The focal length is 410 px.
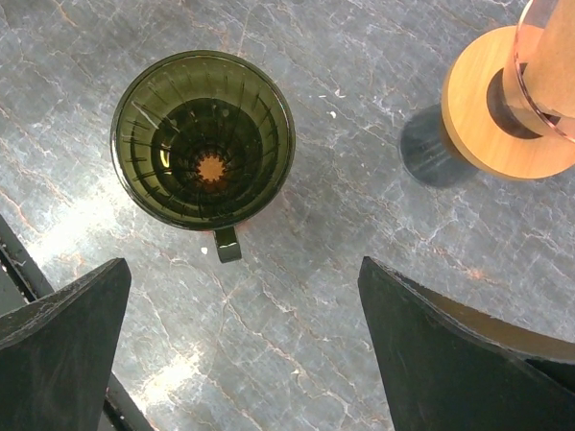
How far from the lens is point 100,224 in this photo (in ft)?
1.378

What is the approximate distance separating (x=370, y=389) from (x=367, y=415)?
0.087ft

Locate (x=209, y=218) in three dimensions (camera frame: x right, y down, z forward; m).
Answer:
(-0.046, 0.002, 0.238)

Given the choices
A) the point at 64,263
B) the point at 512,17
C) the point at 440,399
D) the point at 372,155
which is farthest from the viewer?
the point at 512,17

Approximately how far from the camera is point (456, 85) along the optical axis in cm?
32.7

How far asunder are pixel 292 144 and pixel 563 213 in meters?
0.389

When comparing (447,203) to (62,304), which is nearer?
(62,304)

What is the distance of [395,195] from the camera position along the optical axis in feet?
1.516

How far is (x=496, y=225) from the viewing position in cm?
47.3

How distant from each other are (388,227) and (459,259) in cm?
8.5

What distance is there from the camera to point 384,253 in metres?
0.454

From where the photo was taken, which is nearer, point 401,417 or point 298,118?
point 401,417

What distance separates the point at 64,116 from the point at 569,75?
438 millimetres

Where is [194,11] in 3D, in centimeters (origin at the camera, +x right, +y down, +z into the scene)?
(-10.4, -22.7, 45.4)

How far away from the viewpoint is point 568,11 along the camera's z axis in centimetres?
25.8

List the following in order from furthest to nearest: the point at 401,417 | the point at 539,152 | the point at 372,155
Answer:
the point at 372,155 → the point at 539,152 → the point at 401,417

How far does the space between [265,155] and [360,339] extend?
0.858 ft

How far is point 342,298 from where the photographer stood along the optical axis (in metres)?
0.444

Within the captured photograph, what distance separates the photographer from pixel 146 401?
409 mm

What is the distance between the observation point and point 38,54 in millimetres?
429

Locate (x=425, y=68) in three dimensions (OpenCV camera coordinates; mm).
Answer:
(154, -165, 480)

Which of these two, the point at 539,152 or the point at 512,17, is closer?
the point at 539,152

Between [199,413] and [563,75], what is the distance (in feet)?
1.346
